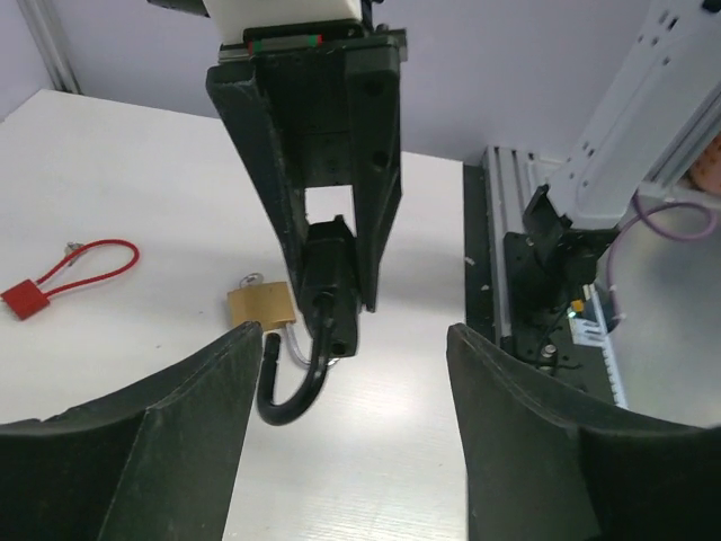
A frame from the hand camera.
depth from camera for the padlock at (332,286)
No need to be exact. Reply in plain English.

The distance from the camera to the padlock at (332,286) is 0.19 metres.

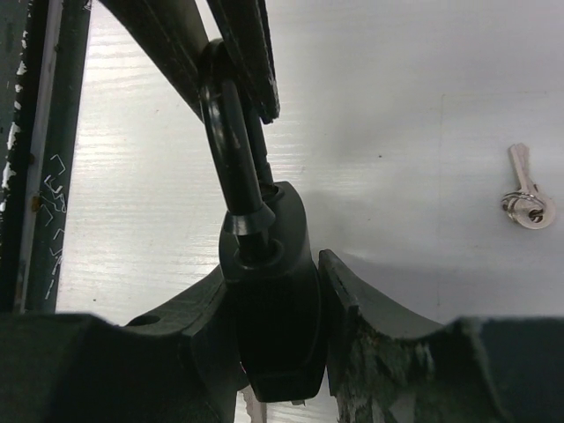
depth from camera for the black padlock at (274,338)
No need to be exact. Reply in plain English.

The distance from the camera to the black padlock at (274,338) is 0.09 metres.

